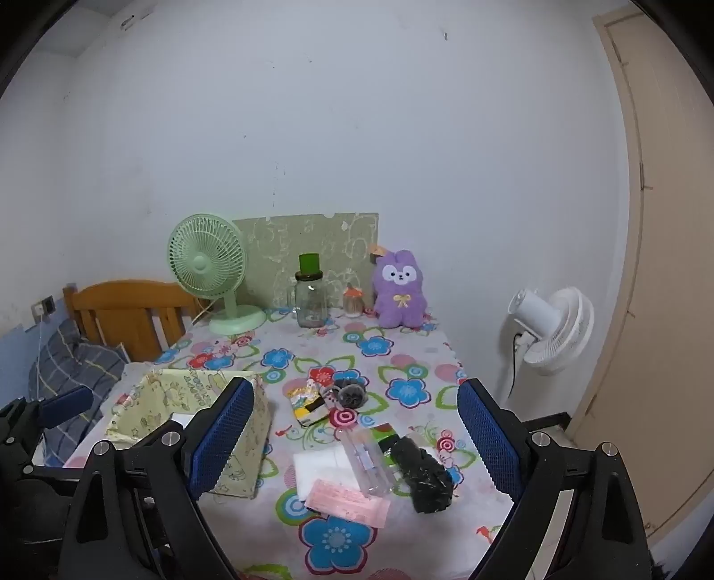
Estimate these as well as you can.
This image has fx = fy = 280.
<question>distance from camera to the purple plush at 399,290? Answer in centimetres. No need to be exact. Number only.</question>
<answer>70</answer>
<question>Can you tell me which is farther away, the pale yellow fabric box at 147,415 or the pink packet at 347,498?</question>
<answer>pale yellow fabric box</answer>
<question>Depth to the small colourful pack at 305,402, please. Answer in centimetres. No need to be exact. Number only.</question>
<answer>41</answer>
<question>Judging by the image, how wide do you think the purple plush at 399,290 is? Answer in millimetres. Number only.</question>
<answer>126</answer>
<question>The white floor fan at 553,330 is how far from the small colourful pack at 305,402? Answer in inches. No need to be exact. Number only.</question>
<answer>28</answer>
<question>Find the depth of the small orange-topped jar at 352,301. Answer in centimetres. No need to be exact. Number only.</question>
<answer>75</answer>
